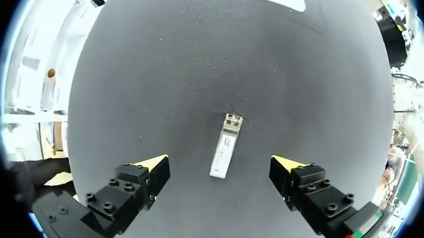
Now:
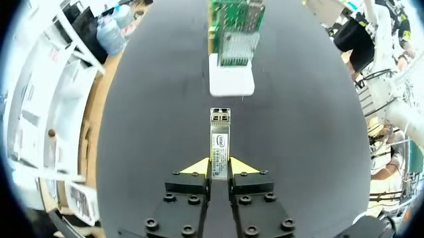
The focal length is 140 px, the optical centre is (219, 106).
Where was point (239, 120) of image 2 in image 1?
[286, 32]
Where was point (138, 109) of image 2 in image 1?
[143, 2]
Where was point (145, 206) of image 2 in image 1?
[116, 141]
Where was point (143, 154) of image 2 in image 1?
[131, 56]
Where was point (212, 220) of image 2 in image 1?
[217, 180]
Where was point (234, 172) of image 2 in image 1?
on the gripper
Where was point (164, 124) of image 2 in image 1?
[174, 16]
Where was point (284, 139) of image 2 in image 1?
[335, 80]
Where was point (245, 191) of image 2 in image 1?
on the gripper
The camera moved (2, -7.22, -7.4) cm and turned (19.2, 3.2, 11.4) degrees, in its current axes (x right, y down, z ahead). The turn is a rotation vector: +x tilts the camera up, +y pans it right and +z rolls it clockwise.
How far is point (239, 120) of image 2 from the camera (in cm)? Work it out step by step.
Match in image 1: (286, 32)
Lens distortion: too large to triangulate
Estimated depth ≈ 23.0 cm
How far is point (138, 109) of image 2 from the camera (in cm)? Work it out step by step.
Match in image 1: (143, 2)
Lens distortion: too large to triangulate
Estimated depth ≈ 22.8 cm
